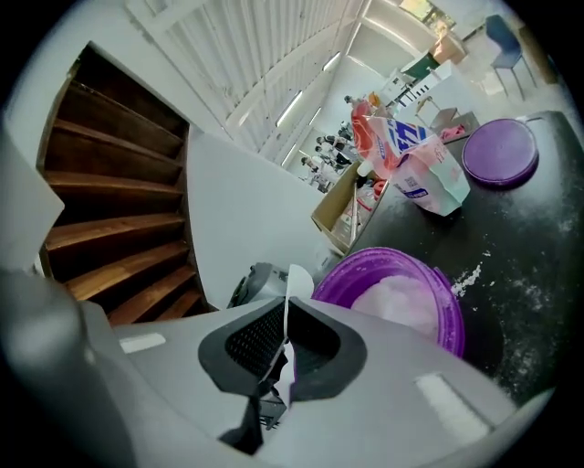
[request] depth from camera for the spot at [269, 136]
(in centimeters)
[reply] 340.7 cm
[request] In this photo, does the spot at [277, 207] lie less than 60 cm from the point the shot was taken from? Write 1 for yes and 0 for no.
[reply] 0
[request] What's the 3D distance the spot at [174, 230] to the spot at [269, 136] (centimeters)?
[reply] 352.1 cm
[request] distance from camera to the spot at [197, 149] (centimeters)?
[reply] 115.3 cm
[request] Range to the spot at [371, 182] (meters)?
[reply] 0.801 m
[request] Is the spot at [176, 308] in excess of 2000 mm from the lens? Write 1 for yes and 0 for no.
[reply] 0
